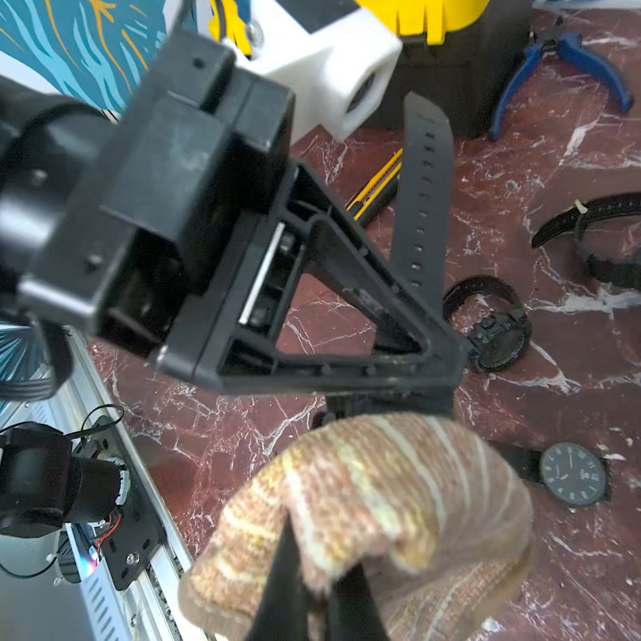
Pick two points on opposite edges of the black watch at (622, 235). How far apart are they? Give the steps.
Actual size ≈ 7.7 cm
Opposite edges: (610, 283), (634, 192)
Size in pixels = sqrt((634 - 610)^2 + (283 - 192)^2) = 94 px
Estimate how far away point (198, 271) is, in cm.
8.3
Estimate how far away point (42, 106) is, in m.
0.097
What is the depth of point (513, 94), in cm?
39.6
